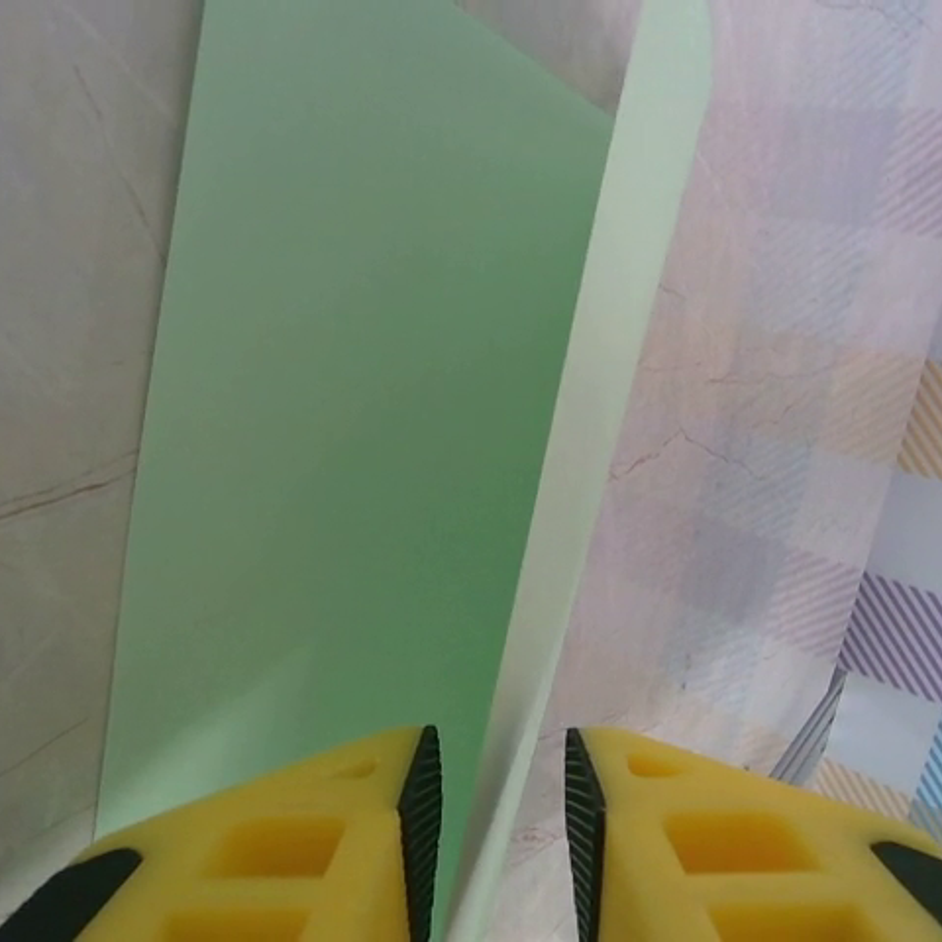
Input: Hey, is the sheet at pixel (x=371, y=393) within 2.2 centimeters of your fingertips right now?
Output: no
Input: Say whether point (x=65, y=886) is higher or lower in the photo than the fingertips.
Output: lower
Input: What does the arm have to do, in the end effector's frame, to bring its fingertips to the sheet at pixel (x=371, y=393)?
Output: 1.8 centimeters left; 3.5 centimeters up; 3.3 centimeters forward
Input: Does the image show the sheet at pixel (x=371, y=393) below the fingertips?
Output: no
